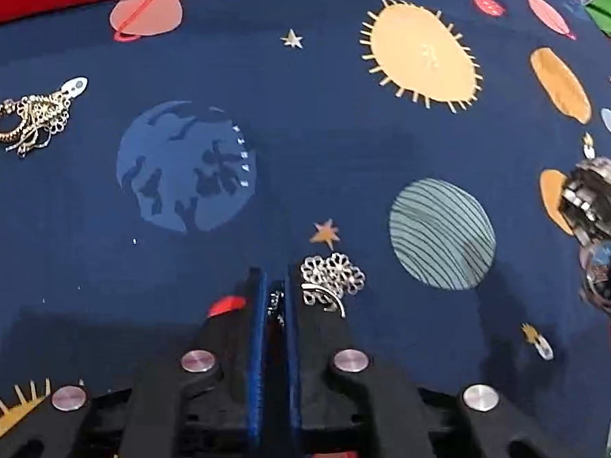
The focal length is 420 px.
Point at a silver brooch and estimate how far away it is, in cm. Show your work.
Location: (329, 279)
Edges: (300, 271), (360, 290)
Size in pixels = √((360 - 300)² + (290 - 271)²) = 63 px
Real size ≈ 2.2 cm
Distance = focal length × real size / size in pixels = 420 × 2.2 / 63 = 14.7 cm
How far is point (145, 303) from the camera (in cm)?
12.4
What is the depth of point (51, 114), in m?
0.15
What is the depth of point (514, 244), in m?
0.16
